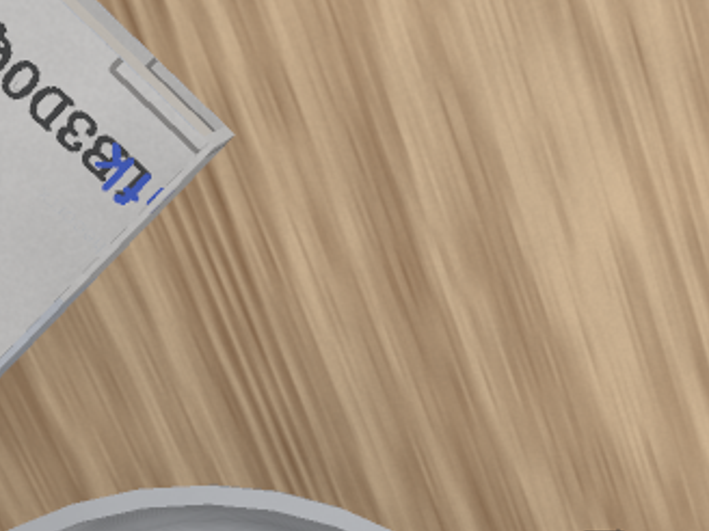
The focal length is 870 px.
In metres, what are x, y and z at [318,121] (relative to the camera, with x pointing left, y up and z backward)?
(0.006, 0.023, -0.140)

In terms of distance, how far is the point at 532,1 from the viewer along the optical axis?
13.5 cm

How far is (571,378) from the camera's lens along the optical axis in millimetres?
150

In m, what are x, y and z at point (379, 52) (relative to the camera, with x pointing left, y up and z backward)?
(-0.004, 0.034, -0.137)

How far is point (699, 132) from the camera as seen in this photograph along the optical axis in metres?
0.140

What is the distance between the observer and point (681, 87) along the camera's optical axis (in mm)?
138

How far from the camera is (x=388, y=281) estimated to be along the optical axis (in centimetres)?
14.6

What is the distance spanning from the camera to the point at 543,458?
15.3 centimetres

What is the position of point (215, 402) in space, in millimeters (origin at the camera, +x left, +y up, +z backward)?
(24, -24, -151)

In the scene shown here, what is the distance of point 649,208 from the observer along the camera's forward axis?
0.468 ft

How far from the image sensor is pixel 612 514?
0.156 metres

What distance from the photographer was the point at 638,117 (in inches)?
5.48
